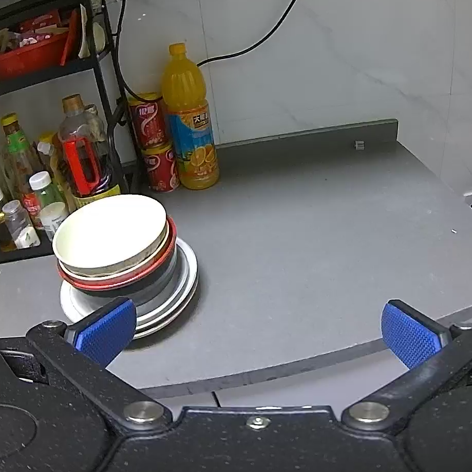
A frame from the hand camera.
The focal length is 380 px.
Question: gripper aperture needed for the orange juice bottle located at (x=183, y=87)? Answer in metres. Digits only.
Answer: 0.075

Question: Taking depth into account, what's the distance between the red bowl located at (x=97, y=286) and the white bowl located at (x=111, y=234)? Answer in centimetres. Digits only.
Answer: 9.7

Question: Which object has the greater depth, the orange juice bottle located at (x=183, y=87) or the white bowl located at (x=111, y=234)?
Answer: orange juice bottle

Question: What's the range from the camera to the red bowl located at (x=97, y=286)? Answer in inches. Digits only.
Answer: 15.5

